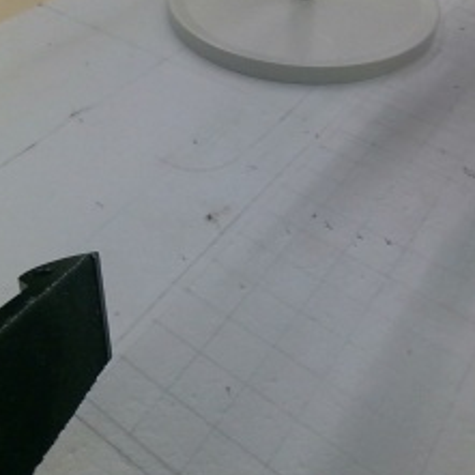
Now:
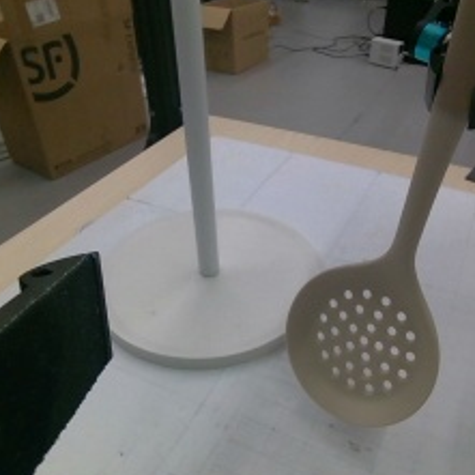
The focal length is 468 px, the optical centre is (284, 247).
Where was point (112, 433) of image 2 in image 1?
[185, 123]
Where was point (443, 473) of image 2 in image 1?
out of view
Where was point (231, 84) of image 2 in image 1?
out of view
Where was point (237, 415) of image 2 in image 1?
[330, 127]
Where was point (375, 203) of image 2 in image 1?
out of view
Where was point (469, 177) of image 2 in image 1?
out of view
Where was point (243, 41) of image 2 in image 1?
out of view
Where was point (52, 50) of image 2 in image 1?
out of view
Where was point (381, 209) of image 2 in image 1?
out of view
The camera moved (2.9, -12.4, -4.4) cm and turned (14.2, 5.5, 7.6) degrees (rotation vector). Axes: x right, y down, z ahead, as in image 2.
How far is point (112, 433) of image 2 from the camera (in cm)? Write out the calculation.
Same point in image 1: (185, 123)
Lens distortion: small
Without the rotation = (185, 123) rotated by (-14.2, -5.5, -7.6) degrees = (133, 257)
Parallax in y = 257 - 433 = -176 px
Pixels from centre = 257 - 247 = 10 px
Depth = (focal length * move down - pixels from centre * move ahead) / parallax = (468 * (-12.4) - 10 * (-4.4)) / (-176) = (-5803.2 - (-44)) / (-176) = -5759.2 / (-176) = 32.7 cm
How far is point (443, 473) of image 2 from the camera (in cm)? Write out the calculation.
Same point in image 1: out of view, so can't triangulate
Depth by eye ~ 30.5 cm
